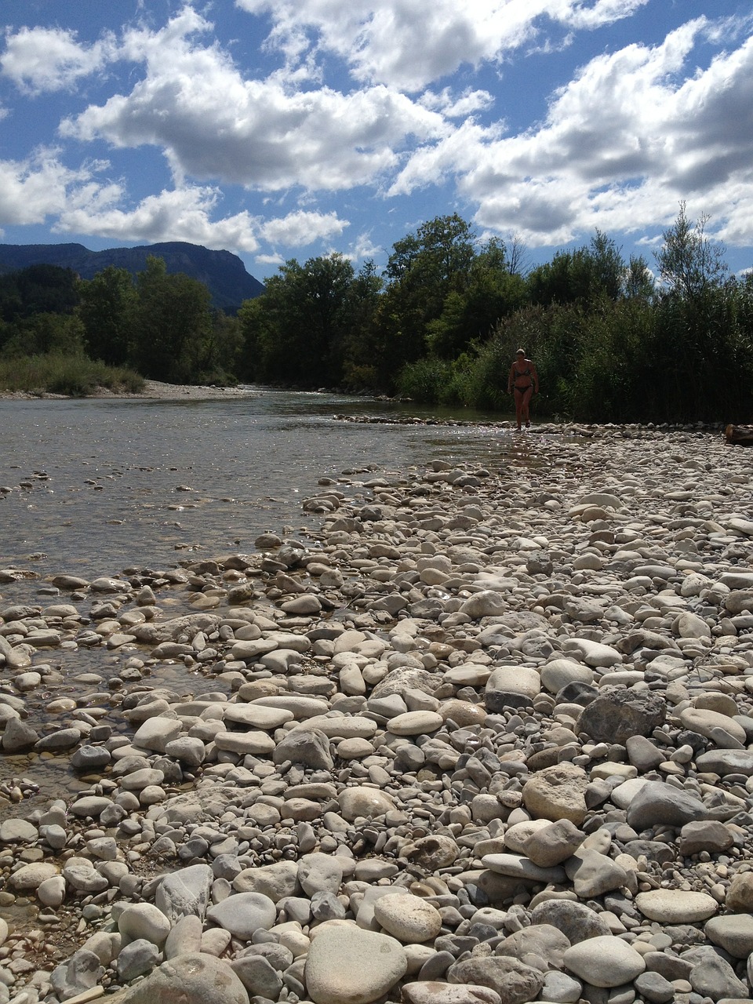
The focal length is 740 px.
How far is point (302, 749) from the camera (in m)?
2.670
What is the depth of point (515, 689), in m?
3.092
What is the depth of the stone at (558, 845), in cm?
198.0
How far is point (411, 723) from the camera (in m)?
2.855
